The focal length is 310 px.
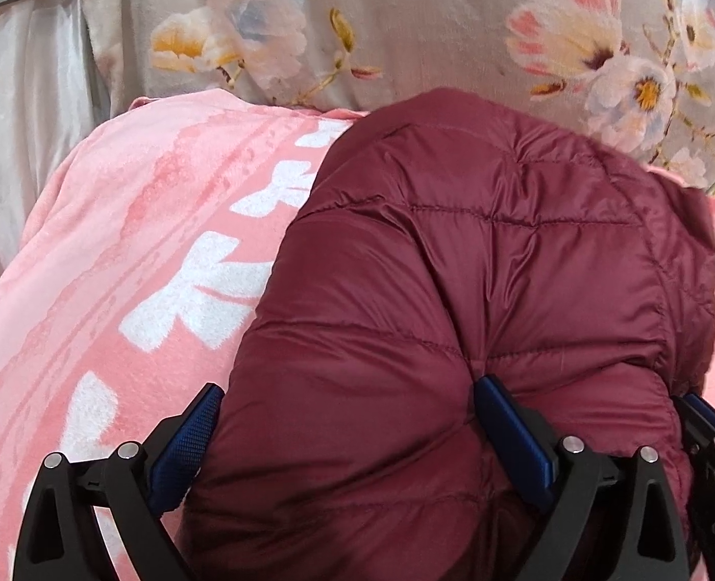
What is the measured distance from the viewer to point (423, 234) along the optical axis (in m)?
0.118

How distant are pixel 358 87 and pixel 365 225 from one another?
0.408 meters

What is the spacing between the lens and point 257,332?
108mm

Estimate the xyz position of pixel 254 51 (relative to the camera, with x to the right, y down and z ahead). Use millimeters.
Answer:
(-158, -375, 368)

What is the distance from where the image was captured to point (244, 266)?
22.0 cm

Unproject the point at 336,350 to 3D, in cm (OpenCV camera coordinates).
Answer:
(-0.7, 1.9, 9.6)

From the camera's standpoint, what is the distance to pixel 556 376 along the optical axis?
0.098 m

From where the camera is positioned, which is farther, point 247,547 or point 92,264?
point 92,264

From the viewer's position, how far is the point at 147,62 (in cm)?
34.7

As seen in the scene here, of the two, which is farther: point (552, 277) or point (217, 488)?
point (552, 277)

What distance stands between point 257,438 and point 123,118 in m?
0.540

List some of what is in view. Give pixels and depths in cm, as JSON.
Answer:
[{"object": "pink blanket", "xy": [92, 265], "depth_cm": 23.4}, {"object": "grey floral cover", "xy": [398, 25], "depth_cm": 30.3}, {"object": "maroon quilted jacket", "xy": [476, 265], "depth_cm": 11.6}]

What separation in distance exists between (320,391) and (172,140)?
1.211ft

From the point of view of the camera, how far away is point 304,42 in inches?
13.78

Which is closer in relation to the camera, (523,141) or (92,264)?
(523,141)

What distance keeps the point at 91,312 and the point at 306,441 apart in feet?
0.745

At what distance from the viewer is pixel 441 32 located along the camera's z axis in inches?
11.62

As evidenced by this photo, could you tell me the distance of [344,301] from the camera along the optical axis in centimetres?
10.4
